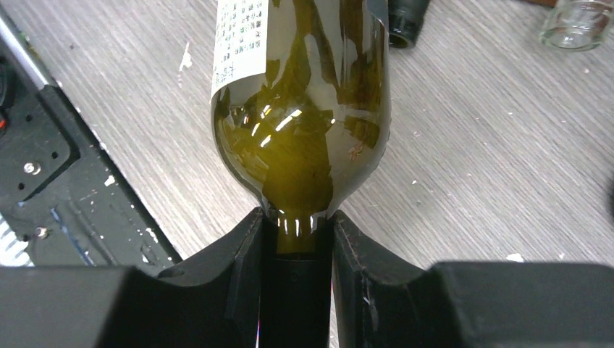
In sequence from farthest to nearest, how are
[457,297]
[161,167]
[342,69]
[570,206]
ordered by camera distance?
[161,167]
[570,206]
[342,69]
[457,297]

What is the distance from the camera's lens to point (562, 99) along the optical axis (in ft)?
0.675

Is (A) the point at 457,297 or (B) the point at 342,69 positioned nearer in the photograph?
(A) the point at 457,297

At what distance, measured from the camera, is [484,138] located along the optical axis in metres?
0.213

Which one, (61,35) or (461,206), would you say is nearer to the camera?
(461,206)

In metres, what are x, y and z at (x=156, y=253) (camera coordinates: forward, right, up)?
(0.246, -0.116, -0.060)

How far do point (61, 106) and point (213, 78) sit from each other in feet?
0.742

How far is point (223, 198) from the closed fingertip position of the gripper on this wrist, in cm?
10.7

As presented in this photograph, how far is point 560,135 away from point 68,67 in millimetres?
382

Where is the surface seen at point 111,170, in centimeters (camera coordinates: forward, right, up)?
(25.6, -15.7, 0.6)

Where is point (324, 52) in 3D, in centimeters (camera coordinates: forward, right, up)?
(10.2, 0.7, 4.1)

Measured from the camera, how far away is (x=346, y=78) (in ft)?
0.342

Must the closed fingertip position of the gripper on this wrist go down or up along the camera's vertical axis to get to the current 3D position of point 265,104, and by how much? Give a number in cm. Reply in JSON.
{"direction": "up", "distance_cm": 4.2}

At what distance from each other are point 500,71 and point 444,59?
0.038 meters

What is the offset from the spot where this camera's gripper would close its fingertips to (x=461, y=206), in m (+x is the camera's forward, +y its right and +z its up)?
(0.064, 0.112, -0.002)

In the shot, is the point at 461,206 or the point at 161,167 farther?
the point at 161,167

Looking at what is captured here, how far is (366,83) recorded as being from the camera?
10.9 cm

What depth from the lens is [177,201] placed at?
24.5 cm

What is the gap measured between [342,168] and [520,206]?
0.166 metres

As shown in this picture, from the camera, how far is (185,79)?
24.7 cm

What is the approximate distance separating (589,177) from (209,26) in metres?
0.289

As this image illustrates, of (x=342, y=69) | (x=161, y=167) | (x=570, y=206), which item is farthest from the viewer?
(x=161, y=167)

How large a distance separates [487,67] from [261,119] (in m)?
0.187

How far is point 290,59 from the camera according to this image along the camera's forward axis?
0.100 m

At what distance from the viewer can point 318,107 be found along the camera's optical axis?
0.332 feet

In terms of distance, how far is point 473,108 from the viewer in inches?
8.43

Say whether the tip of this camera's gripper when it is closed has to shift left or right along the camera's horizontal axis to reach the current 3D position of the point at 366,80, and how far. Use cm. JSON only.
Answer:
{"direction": "right", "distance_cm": 2.5}
